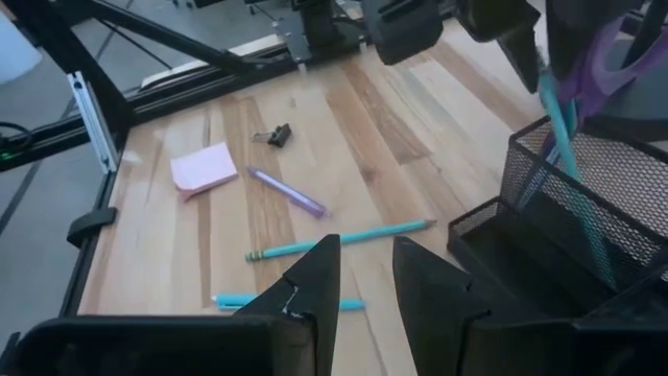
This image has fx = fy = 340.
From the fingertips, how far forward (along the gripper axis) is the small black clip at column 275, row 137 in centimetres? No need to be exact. 34 cm.
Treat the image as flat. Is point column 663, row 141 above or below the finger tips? Above.
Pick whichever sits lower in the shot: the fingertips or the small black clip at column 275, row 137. The fingertips.
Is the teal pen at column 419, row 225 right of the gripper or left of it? Right.
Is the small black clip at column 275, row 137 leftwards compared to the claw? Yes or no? Yes.
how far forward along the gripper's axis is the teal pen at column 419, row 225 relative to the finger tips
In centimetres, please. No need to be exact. 19 cm.
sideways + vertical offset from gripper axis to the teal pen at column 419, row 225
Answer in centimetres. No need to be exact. Right by 7 cm, down by 9 cm.
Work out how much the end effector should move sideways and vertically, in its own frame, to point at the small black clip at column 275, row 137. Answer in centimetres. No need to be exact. Left by 9 cm, down by 4 cm.
